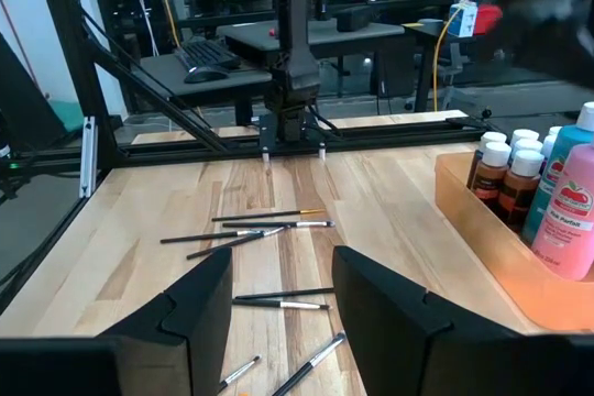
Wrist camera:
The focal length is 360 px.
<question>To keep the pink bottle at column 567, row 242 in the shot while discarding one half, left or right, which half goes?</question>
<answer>left</answer>
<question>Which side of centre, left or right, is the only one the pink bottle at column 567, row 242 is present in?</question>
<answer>right</answer>
